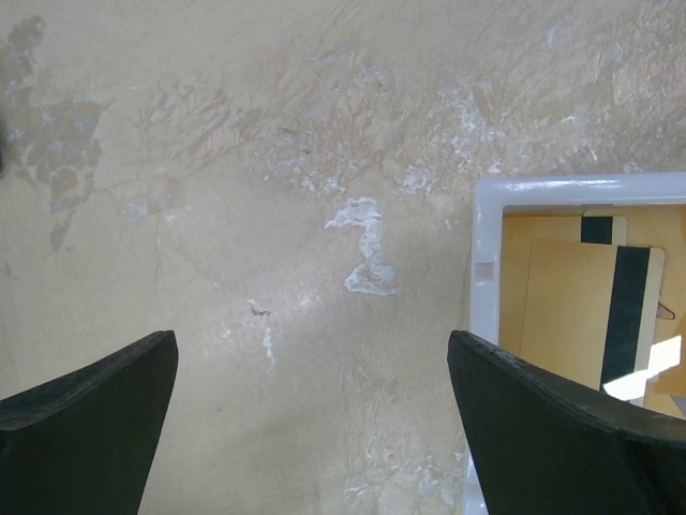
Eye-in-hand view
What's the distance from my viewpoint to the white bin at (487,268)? 7.0 inches.
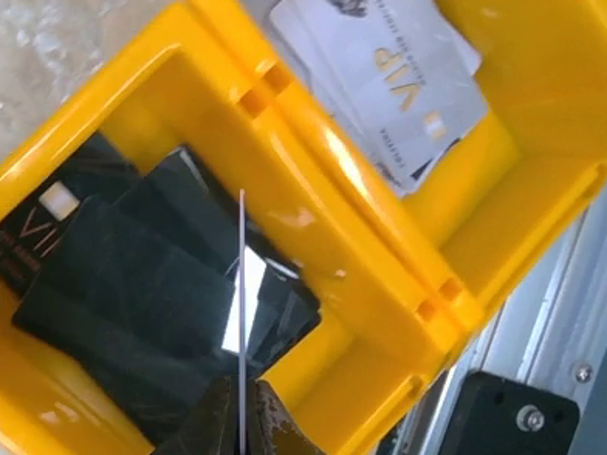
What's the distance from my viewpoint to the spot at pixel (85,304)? 9.3 inches.
